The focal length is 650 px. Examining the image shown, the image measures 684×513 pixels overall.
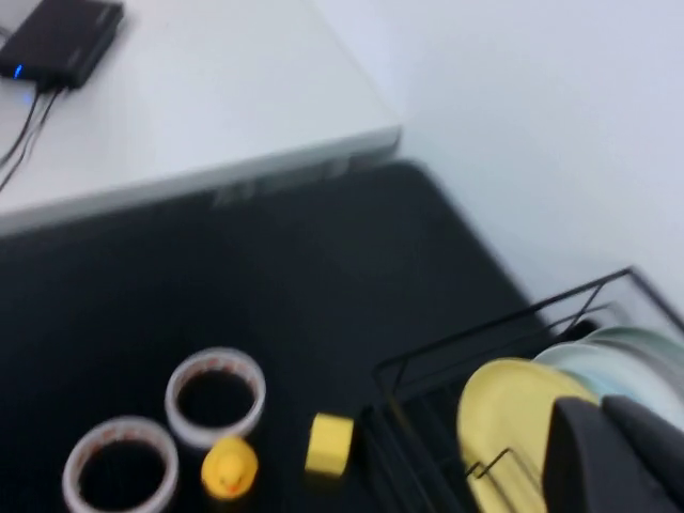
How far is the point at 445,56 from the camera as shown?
0.788 m

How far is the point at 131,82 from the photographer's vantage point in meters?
0.885

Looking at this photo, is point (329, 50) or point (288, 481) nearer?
point (288, 481)

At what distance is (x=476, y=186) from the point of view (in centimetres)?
80.9

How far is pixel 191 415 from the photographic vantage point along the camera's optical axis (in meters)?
0.608

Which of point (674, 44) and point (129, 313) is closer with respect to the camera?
point (674, 44)

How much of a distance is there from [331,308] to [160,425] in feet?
0.690

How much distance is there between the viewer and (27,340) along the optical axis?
25.09 inches

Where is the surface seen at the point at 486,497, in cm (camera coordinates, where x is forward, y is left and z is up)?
(56.6, -12.7, -19.7)

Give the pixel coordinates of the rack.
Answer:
(470, 342)

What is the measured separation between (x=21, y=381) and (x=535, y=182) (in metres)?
0.560

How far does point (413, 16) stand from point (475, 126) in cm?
16.9

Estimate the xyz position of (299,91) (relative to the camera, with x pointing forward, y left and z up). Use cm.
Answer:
(90.9, 5.7, 25.1)

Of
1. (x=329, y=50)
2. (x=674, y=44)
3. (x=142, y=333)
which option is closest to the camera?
(x=674, y=44)

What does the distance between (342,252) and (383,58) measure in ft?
1.063

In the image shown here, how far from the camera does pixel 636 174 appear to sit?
600 millimetres

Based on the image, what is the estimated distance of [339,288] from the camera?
2.340 ft

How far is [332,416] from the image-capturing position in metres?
0.620
